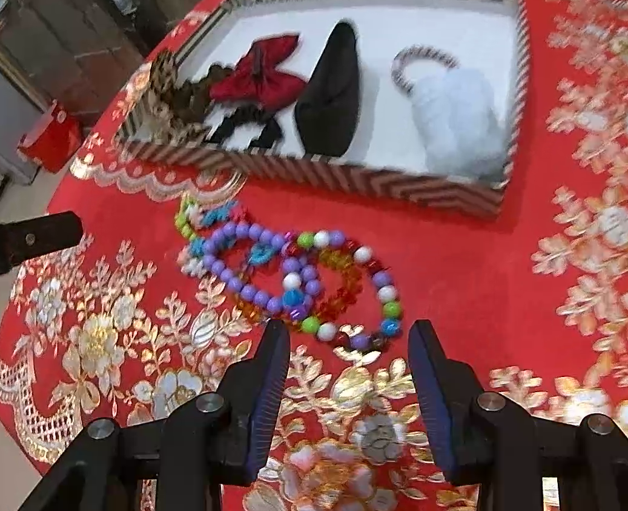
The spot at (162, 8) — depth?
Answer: 0.958 m.
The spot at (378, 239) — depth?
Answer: 0.220 m.
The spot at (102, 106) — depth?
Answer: 1.702 m.
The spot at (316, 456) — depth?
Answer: 0.181 m.
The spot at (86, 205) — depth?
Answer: 0.340 m.
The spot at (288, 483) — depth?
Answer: 0.178 m.
